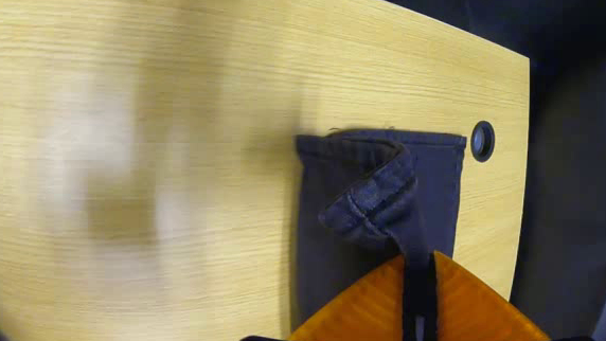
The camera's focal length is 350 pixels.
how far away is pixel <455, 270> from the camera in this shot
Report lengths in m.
0.122

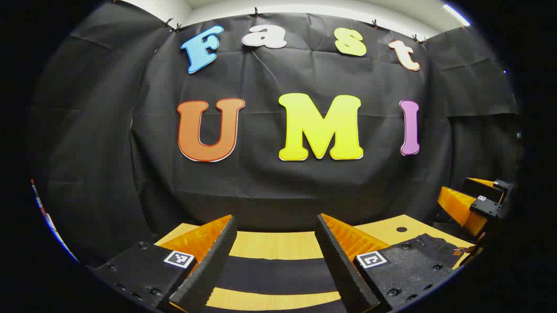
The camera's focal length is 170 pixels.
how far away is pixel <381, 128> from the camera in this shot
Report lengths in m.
0.686

